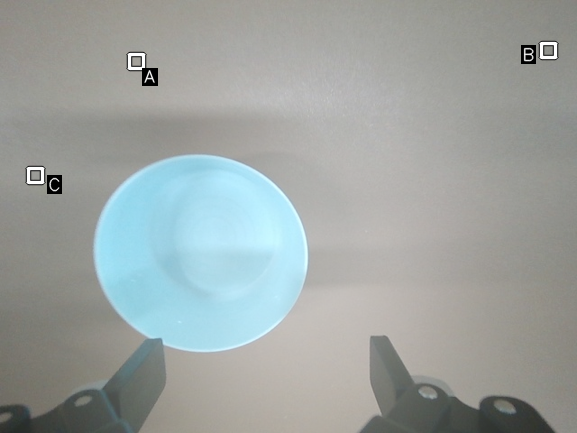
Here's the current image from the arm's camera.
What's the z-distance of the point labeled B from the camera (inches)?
8.9
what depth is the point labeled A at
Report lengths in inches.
8.3
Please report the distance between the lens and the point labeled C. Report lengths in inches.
8.7
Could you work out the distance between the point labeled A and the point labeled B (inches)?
10.3
